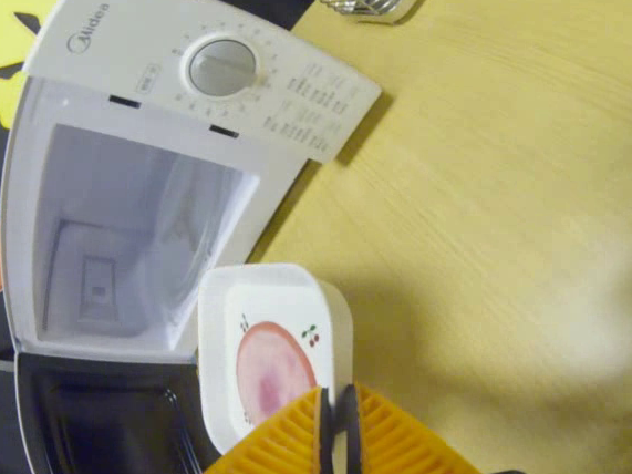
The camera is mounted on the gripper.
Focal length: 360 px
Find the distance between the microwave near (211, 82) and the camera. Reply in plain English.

About 18 cm from the camera.

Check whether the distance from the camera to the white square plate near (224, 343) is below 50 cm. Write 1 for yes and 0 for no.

1

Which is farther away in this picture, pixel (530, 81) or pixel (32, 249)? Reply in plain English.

Pixel (32, 249).

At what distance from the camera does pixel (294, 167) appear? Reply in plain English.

Estimated at 27 cm.

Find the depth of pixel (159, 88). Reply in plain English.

Roughly 17 cm from the viewpoint.

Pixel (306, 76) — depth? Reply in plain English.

Approximately 21 cm.

